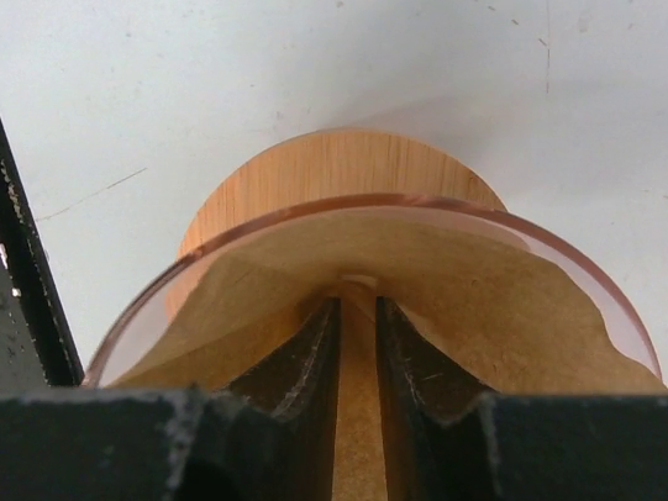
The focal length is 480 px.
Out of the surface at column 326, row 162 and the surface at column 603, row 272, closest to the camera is the surface at column 326, row 162.
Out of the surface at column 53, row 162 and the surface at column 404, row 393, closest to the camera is the surface at column 404, row 393.
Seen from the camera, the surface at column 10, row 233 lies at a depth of 0.30m.
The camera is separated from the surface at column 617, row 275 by 0.31m.
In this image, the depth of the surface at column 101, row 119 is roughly 0.27m.
